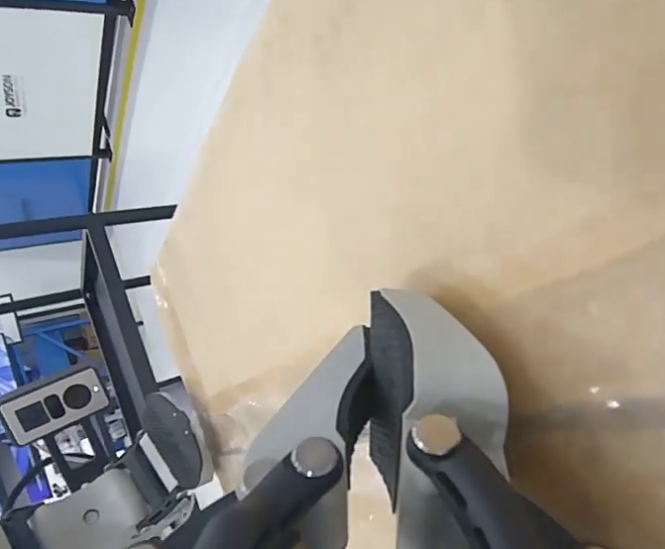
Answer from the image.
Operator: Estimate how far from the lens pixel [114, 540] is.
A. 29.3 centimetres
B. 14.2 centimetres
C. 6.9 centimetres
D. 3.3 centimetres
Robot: A
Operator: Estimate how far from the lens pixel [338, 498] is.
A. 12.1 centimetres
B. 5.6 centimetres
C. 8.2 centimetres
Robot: C
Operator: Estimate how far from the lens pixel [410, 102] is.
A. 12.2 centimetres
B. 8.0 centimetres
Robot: A
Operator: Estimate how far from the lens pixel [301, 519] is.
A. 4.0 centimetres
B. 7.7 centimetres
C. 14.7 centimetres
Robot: B
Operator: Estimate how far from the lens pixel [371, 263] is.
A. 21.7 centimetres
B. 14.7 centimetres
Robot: B
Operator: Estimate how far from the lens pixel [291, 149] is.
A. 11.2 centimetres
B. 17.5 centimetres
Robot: B
